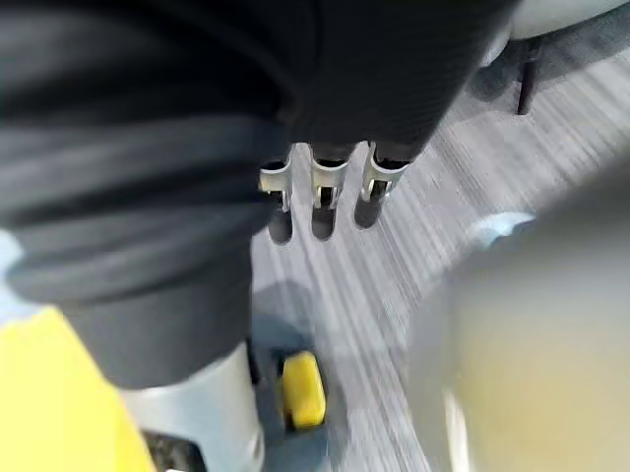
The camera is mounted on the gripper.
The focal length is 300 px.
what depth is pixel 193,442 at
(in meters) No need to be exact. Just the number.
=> 0.06
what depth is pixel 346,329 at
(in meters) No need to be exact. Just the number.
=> 0.59
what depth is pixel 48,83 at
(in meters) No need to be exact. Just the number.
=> 0.03
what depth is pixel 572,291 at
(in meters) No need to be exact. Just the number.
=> 0.10
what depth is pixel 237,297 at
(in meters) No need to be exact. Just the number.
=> 0.06
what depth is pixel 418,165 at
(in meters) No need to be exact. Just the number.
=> 0.61
